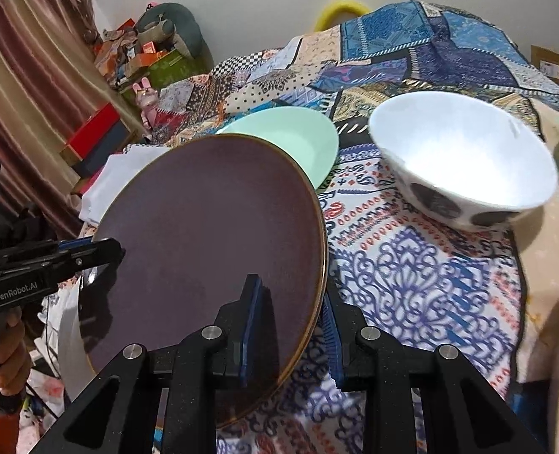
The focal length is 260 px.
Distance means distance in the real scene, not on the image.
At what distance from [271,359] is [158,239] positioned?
0.12 meters

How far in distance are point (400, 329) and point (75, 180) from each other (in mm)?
1654

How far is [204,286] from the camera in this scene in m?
0.14

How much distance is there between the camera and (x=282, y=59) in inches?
23.71

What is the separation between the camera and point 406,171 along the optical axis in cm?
11.9

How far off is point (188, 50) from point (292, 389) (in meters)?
1.66

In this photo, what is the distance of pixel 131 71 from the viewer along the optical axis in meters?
1.11

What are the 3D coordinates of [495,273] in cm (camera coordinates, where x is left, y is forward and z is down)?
(-12.2, 10.9, 2.7)

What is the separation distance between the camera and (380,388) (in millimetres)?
55

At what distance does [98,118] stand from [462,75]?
1122 millimetres

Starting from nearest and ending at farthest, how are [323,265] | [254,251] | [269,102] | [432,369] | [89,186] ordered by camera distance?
[432,369]
[323,265]
[254,251]
[269,102]
[89,186]

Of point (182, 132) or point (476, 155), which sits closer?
point (476, 155)

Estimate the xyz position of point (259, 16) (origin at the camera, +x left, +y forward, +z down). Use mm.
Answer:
(120, 1116, -1182)

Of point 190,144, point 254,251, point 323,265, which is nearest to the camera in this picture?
point 323,265

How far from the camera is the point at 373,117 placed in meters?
0.16

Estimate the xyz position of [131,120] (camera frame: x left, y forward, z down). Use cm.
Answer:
(93.0, 135.1, -66.0)

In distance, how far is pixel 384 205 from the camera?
0.16 m

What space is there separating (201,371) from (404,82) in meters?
0.38

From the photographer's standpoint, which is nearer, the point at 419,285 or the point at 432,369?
the point at 432,369

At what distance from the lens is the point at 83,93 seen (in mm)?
1104

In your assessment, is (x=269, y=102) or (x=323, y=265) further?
(x=269, y=102)

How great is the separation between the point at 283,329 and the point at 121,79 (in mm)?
1707

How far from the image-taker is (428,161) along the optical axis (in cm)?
17.8
